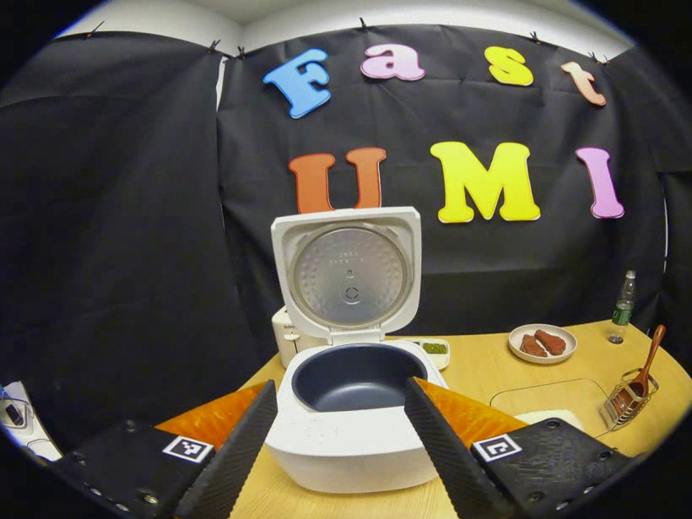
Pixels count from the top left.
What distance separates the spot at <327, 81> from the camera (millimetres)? That's 763 mm.
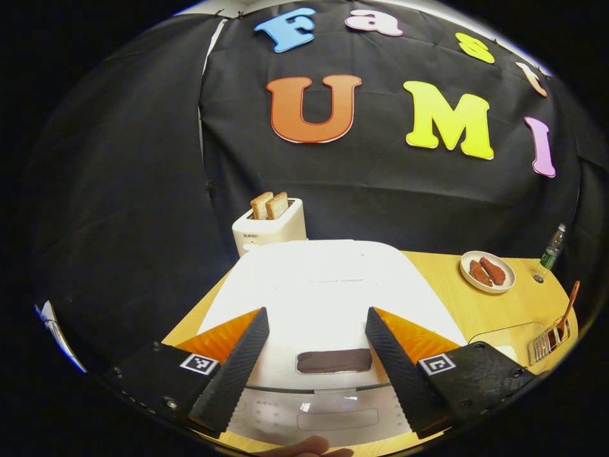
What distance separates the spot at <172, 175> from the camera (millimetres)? That's 563 mm.
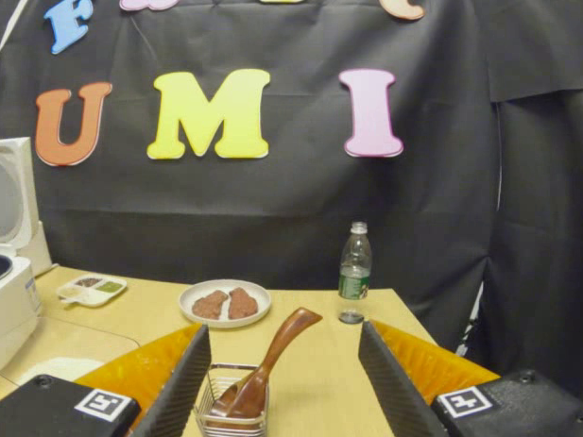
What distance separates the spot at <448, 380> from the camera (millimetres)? That's 85 mm.
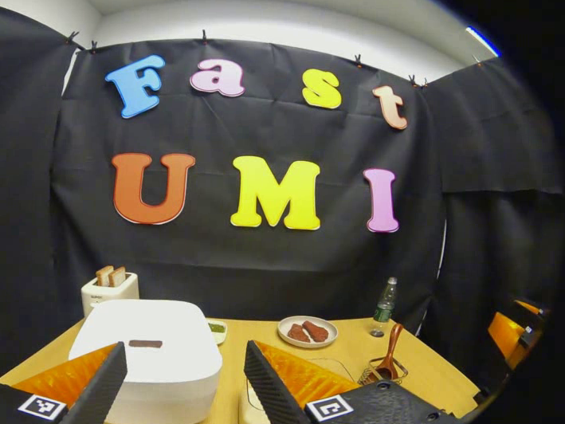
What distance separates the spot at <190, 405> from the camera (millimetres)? That's 237 mm.
